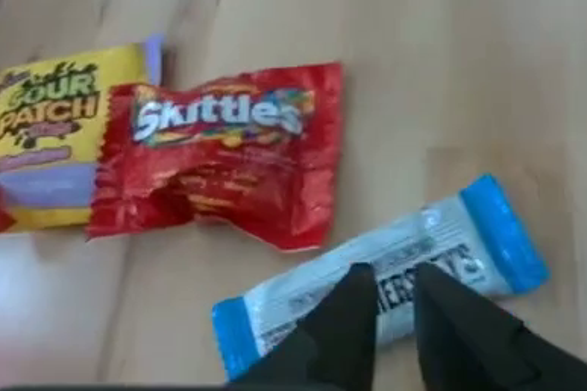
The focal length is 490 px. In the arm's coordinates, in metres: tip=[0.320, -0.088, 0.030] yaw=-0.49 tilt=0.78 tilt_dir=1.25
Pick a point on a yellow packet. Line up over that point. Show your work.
Yellow packet: pixel (28, 161)
Going straight down, the gripper lands at: (405, 311)
Offset right in the picture: about -0.124 m
Offset up in the picture: about 0.053 m
Picture right, in the arm's axes = (cos(yaw), sin(yaw)) = (cos(-0.49), sin(-0.49)) = (0.882, -0.471)
Picture up, in the arm's axes = (-sin(yaw), cos(yaw)) = (0.471, 0.882)
Move = offset right * picture right + offset up * picture up = -0.124 * (0.882, -0.471) + 0.053 * (0.471, 0.882) = (-0.084, 0.105) m
New position = tip + move = (0.320, -0.088) + (-0.084, 0.105) = (0.236, 0.017) m
Length of the move = sqrt((-0.084)^2 + 0.105^2) = 0.134 m
Lined up already (within 0.02 m)? 0.134 >= 0.02, so no
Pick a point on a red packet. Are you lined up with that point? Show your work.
Red packet: pixel (219, 153)
Going straight down, the gripper lands at: (405, 311)
Offset right in the picture: about -0.053 m
Offset up in the picture: about 0.046 m
Picture right, in the arm's axes = (cos(yaw), sin(yaw)) = (cos(-0.49), sin(-0.49)) = (0.882, -0.471)
Picture up, in the arm's axes = (-sin(yaw), cos(yaw)) = (0.471, 0.882)
Move = offset right * picture right + offset up * picture up = -0.053 * (0.882, -0.471) + 0.046 * (0.471, 0.882) = (-0.025, 0.066) m
New position = tip + move = (0.320, -0.088) + (-0.025, 0.066) = (0.295, -0.022) m
Length of the move = sqrt((-0.025)^2 + 0.066^2) = 0.071 m
Lined up (within 0.02 m)? 0.071 >= 0.02, so no
